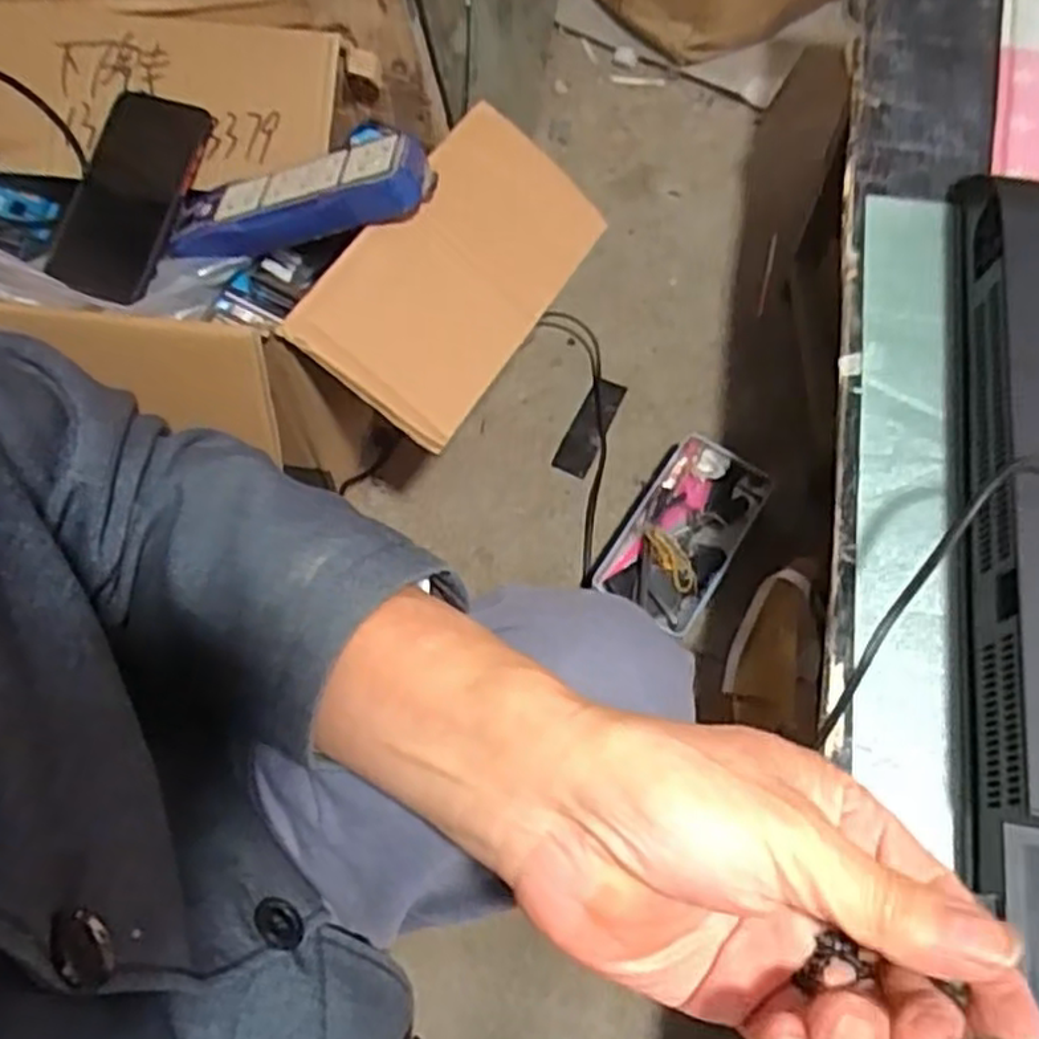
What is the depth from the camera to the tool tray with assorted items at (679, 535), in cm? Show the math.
Opposite edges: (729, 450), (638, 606)
Physical size across the view: about 17.2 cm
Size in the image = sqrt((729 - 638)^2 + (606 - 450)^2) = 181 px
Focal length: about 870 px
Depth = focal length * physical size / size in the image = 870 * 17.2 / 181 = 82.7 cm
